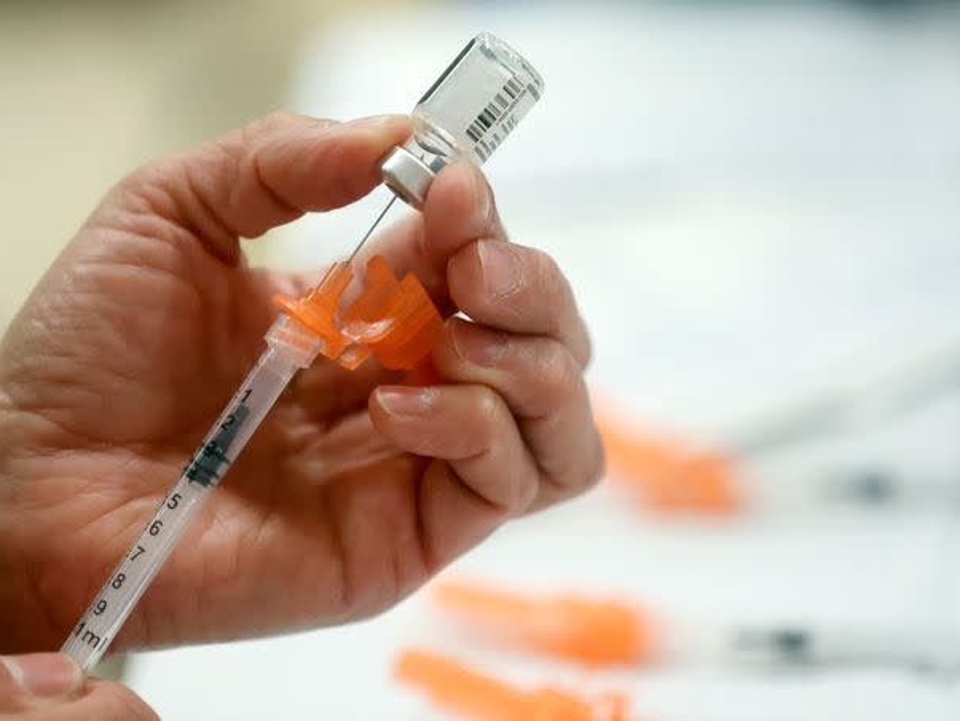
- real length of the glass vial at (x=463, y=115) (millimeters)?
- 31 mm
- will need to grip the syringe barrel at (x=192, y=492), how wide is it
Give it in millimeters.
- 5 mm
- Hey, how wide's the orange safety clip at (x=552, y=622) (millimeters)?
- 13 mm
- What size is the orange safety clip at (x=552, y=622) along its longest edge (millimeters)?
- 48 mm
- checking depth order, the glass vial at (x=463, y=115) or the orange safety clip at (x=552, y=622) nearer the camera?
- the glass vial
